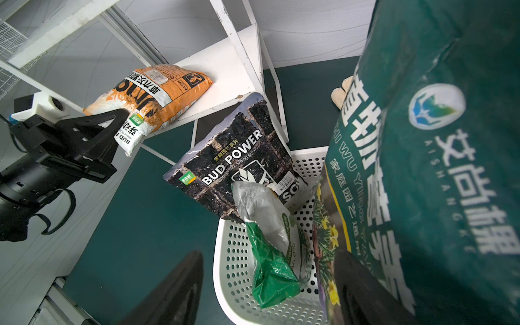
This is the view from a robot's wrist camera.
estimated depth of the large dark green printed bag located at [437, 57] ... 70 mm
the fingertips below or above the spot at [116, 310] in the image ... Above
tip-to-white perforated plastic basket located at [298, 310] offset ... 49 mm to the right, then 225 mm down, then 88 mm forward
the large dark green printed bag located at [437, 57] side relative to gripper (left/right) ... Right
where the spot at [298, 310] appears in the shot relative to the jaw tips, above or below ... Below
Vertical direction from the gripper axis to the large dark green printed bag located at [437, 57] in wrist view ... Up
